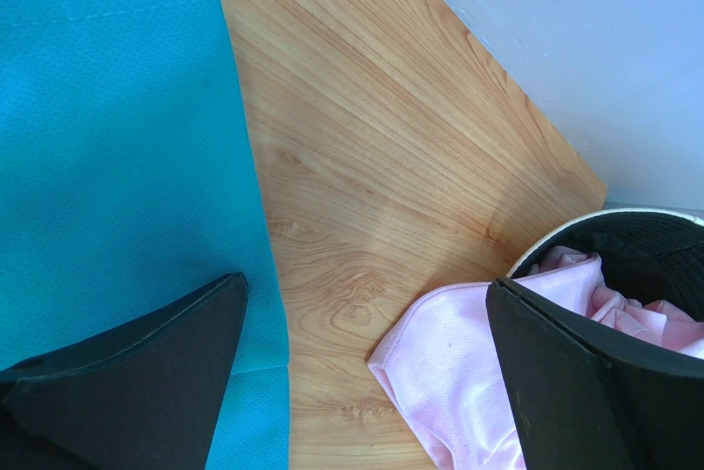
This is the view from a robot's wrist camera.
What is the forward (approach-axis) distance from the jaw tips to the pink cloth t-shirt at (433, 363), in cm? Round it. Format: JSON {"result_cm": 1}
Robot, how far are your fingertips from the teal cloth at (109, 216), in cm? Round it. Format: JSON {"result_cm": 8}
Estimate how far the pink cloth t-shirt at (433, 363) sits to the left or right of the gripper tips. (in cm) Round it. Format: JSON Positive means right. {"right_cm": 4}
